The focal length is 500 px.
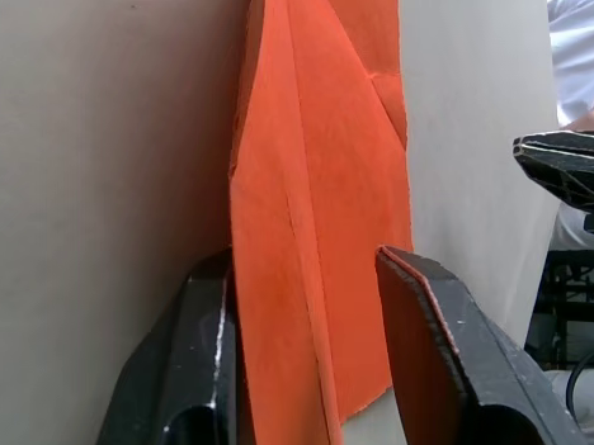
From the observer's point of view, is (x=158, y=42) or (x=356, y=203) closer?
(x=158, y=42)

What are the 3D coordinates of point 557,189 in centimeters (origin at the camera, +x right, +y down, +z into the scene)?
(10.5, -1.3, 20.6)

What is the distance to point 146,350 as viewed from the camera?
6.7 centimetres

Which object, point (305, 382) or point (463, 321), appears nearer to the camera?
point (463, 321)

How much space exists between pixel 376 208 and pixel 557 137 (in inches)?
3.69

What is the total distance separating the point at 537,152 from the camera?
19.3 centimetres

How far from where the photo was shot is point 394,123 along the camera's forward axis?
0.529ft

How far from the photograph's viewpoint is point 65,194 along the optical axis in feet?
0.26

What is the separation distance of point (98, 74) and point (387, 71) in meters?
0.11

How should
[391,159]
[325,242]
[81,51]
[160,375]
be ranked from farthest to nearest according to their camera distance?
[391,159]
[325,242]
[81,51]
[160,375]

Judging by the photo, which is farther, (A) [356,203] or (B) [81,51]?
(A) [356,203]

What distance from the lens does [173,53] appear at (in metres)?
0.10

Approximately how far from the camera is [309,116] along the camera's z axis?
0.12 meters

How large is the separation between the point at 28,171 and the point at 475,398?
71mm

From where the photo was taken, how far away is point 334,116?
13.4 centimetres

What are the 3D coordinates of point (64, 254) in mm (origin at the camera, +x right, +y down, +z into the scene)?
(-37, 5, 78)

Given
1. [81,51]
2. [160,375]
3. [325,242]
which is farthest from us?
[325,242]

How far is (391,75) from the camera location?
172mm

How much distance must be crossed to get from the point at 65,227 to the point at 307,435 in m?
0.06

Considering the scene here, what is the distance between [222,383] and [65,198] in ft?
0.13

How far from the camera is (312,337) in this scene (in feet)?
0.32

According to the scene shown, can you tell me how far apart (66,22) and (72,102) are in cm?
1.4

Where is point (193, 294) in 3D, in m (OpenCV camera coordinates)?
(-0.016, 0.011, 0.075)
